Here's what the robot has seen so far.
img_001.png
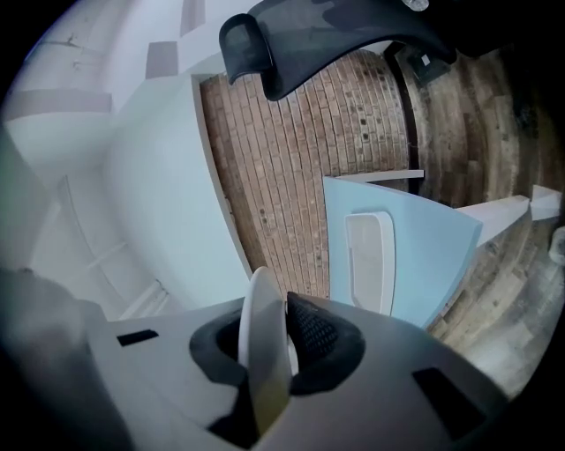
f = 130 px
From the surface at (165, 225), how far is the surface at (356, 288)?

53 in

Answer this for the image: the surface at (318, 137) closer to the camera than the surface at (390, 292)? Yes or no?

no

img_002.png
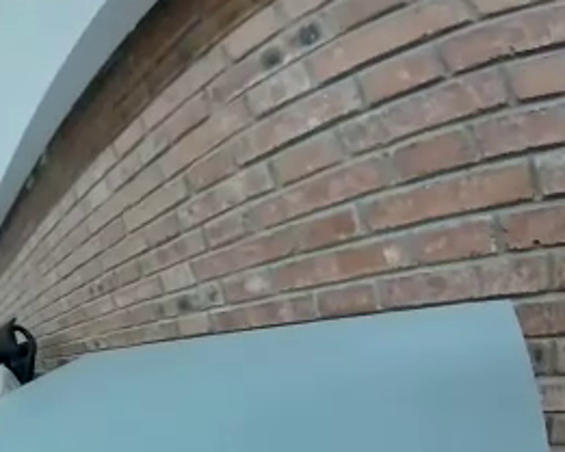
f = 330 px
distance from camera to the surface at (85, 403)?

17 in

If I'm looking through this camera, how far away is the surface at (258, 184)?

24 in

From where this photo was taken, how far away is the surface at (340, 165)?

21 in

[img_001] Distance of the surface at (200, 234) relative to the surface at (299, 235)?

29 in

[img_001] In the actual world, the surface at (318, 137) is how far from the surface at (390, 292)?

33 in

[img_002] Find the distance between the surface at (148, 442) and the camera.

11 in

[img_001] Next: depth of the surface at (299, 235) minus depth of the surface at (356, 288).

23 in

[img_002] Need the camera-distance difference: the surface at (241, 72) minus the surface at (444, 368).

12 in

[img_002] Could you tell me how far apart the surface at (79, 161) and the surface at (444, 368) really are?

38 in

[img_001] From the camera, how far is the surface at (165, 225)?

36 in

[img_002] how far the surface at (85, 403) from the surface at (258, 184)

19 in

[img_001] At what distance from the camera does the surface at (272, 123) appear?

27 in

